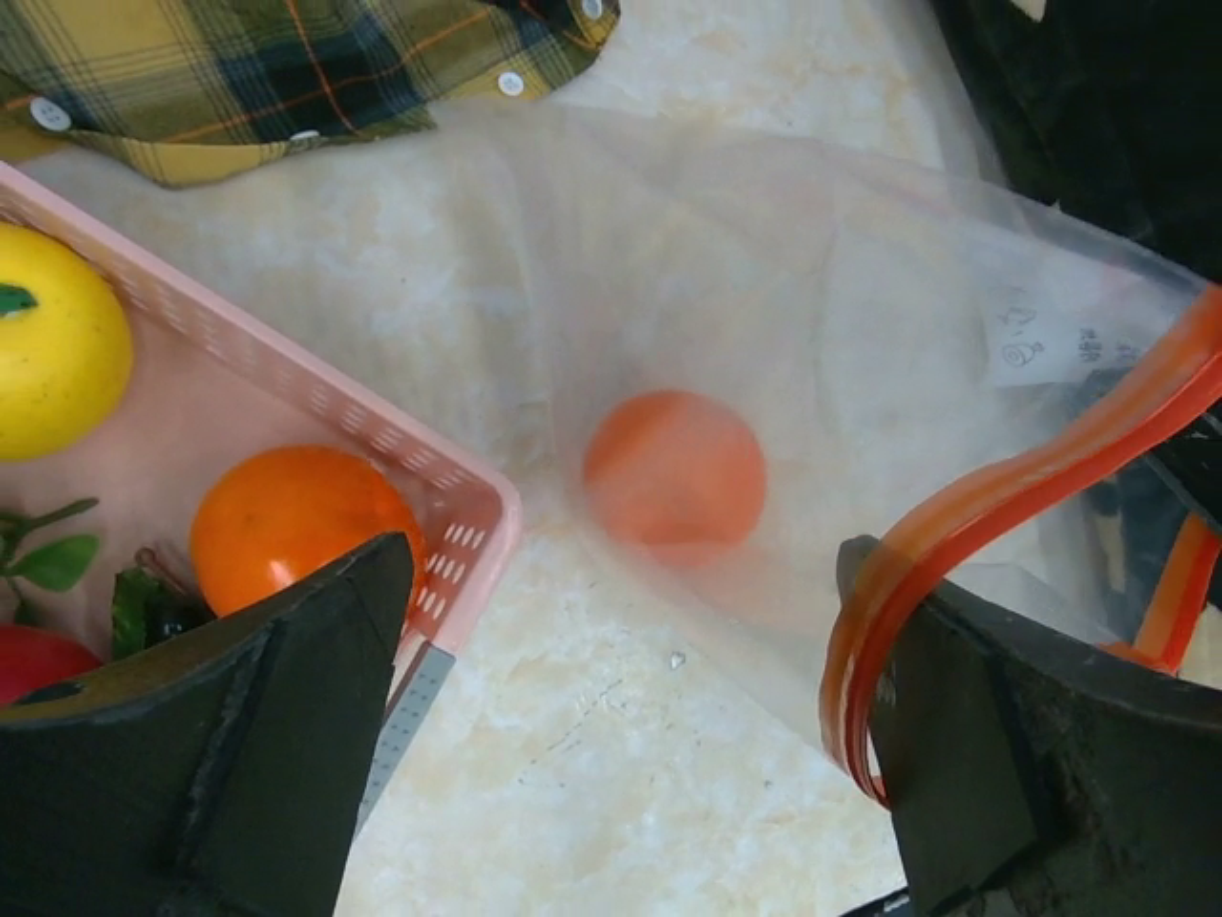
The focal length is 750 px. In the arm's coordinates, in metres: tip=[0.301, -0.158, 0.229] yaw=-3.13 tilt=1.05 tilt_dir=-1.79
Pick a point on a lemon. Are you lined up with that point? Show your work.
Lemon: pixel (65, 333)
Going straight down, the gripper lands at: (494, 558)
Offset right in the picture ≈ -0.141 m
Offset up in the picture ≈ 0.072 m
Picture right, in the arm's axes = (cos(yaw), sin(yaw)) = (cos(-3.13), sin(-3.13)) = (-1.000, -0.012)
Picture up, in the arm's axes = (-sin(yaw), cos(yaw)) = (0.012, -1.000)
Move = offset right * picture right + offset up * picture up = -0.141 * (-1.000, -0.012) + 0.072 * (0.012, -1.000) = (0.142, -0.070) m
Goal = tip + move = (0.301, -0.158) + (0.142, -0.070) = (0.443, -0.228) m
Distance to move = sqrt(0.142^2 + (-0.070)^2) = 0.158 m
Lined up (within 0.02 m)? 0.158 >= 0.02, so no
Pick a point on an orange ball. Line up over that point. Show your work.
Orange ball: pixel (294, 507)
Going straight down, the gripper lands at: (494, 558)
Offset right in the picture ≈ -0.069 m
Offset up in the picture ≈ 0.018 m
Picture right, in the arm's axes = (cos(yaw), sin(yaw)) = (cos(-3.13), sin(-3.13)) = (-1.000, -0.012)
Picture up, in the arm's axes = (-sin(yaw), cos(yaw)) = (0.012, -1.000)
Move = offset right * picture right + offset up * picture up = -0.069 * (-1.000, -0.012) + 0.018 * (0.012, -1.000) = (0.069, -0.017) m
Goal = tip + move = (0.301, -0.158) + (0.069, -0.017) = (0.370, -0.175) m
Distance to move = sqrt(0.069^2 + (-0.017)^2) = 0.071 m
Lined up before moving (within 0.02 m)? 0.071 >= 0.02, so no
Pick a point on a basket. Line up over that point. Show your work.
Basket: pixel (226, 390)
Going straight down, the gripper lands at: (494, 558)
Offset right in the picture ≈ -0.102 m
Offset up in the picture ≈ 0.070 m
Picture right, in the arm's axes = (cos(yaw), sin(yaw)) = (cos(-3.13), sin(-3.13)) = (-1.000, -0.012)
Picture up, in the arm's axes = (-sin(yaw), cos(yaw)) = (0.012, -1.000)
Move = offset right * picture right + offset up * picture up = -0.102 * (-1.000, -0.012) + 0.070 * (0.012, -1.000) = (0.103, -0.069) m
Goal = tip + move = (0.301, -0.158) + (0.103, -0.069) = (0.404, -0.227) m
Distance to move = sqrt(0.103^2 + (-0.069)^2) = 0.124 m
Lined up before moving (within 0.02 m)? 0.124 >= 0.02, so no
